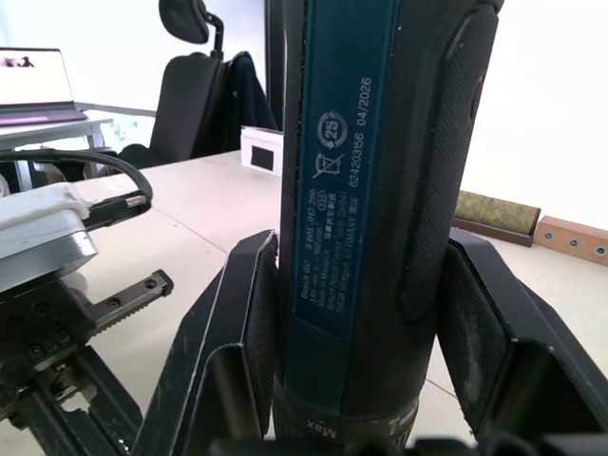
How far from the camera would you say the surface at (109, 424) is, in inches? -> 5.3 inches.
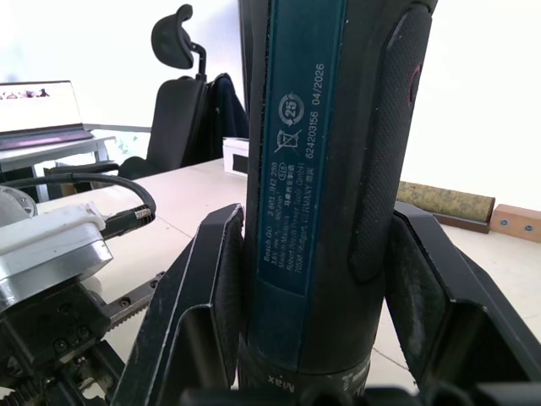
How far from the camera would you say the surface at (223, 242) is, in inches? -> 2.9 inches.
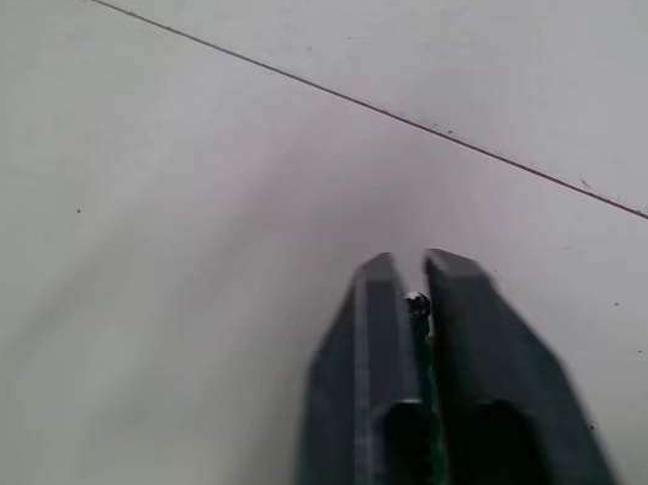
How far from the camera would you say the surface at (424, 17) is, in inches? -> 7.0 inches.
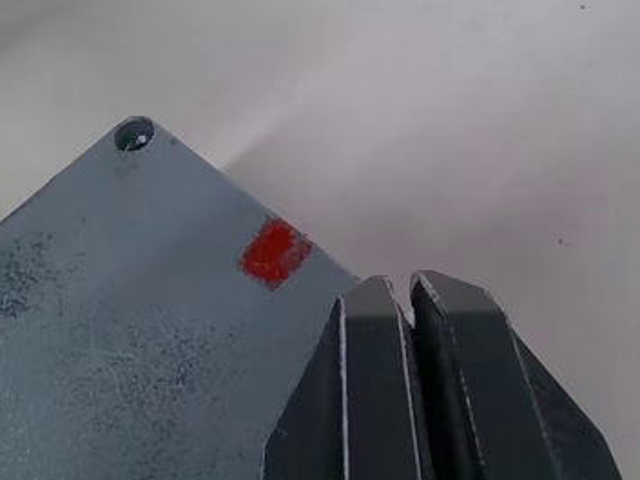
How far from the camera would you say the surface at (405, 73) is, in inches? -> 8.2 inches.
